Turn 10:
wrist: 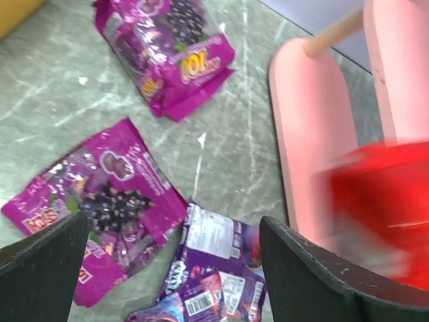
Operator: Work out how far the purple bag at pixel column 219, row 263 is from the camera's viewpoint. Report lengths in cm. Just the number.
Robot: 43.6
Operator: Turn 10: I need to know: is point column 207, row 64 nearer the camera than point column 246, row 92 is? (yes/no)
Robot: Yes
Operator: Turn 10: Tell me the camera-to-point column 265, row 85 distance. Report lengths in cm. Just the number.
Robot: 59.1
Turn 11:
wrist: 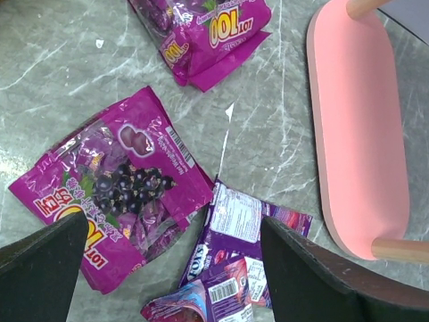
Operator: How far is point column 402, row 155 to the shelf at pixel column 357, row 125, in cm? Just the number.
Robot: 11.1
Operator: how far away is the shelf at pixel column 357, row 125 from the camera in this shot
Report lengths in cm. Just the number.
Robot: 53.4
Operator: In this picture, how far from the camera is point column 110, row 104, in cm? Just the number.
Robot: 37.7
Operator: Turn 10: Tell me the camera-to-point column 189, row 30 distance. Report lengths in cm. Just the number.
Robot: 43.5
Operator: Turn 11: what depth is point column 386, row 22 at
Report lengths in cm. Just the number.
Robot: 65.5
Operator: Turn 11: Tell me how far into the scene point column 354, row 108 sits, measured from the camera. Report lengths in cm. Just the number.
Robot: 53.5
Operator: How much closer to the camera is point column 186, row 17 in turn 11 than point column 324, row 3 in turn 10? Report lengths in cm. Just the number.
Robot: 26.5
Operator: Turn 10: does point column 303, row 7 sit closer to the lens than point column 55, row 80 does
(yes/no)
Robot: No
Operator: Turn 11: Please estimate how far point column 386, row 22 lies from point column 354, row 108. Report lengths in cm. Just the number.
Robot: 23.0
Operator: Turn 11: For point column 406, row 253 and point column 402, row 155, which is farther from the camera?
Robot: point column 402, row 155
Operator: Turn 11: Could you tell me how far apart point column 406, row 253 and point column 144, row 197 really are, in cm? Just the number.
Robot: 36.2
